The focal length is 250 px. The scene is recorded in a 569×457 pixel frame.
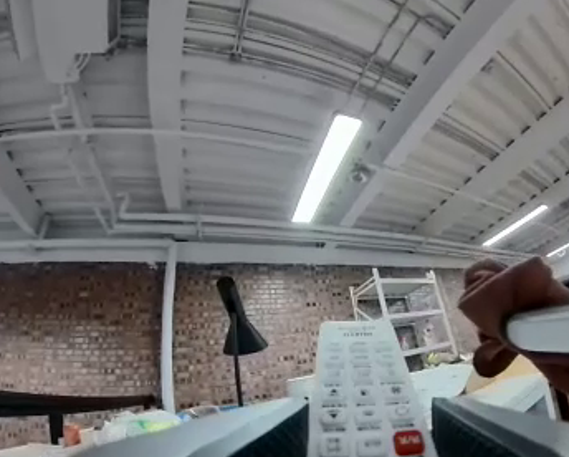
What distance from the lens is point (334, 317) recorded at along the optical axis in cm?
280.9

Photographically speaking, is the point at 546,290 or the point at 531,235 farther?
the point at 531,235

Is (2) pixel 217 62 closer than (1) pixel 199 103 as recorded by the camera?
Yes

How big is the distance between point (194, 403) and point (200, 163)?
7.428 ft

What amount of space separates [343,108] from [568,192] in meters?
3.776

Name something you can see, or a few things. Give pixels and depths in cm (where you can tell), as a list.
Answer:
- remote (368, 454)
- cloth (530, 305): 10.6 cm

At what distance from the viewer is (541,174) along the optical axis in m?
2.488

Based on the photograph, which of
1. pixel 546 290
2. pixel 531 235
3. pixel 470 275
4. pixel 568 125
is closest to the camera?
pixel 546 290

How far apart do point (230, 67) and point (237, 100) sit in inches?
11.11

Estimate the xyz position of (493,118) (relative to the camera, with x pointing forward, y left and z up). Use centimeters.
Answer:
(195.9, -201.8, 126.4)

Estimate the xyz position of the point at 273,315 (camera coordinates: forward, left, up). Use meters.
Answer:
(2.705, 0.147, -0.943)

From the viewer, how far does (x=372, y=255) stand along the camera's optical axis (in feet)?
11.284

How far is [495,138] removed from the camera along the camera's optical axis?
2.157m

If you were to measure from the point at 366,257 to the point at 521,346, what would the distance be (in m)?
3.461

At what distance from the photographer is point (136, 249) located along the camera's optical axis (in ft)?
9.238

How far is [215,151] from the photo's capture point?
246.8 cm

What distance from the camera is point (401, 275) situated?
11.243 ft

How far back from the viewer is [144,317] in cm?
246.2
